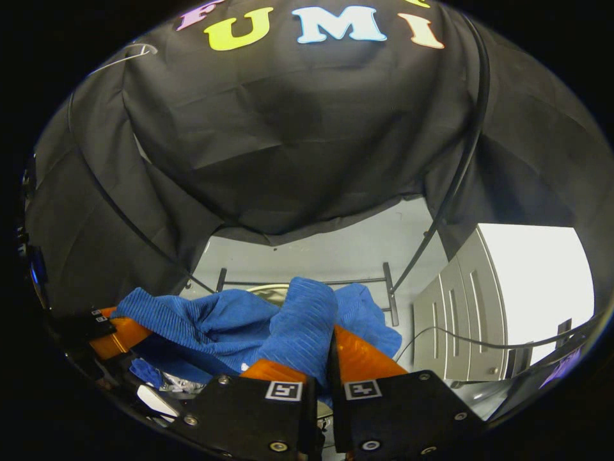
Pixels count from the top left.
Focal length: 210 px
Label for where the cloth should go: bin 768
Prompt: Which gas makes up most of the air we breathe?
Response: Nitrogen

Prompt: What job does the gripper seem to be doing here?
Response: It seems to be picking up or handling a piece of blue cloth.

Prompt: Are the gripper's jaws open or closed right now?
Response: They look closed, or nearly so, around the blue fabric.

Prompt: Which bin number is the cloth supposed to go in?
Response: The cloth should go in bin 768.

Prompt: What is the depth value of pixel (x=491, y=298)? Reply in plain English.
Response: Around 23.6 cm.

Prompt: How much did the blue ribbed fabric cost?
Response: Can't tell from the photo.

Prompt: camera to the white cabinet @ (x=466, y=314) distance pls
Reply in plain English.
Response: It's 31.3 cm away.

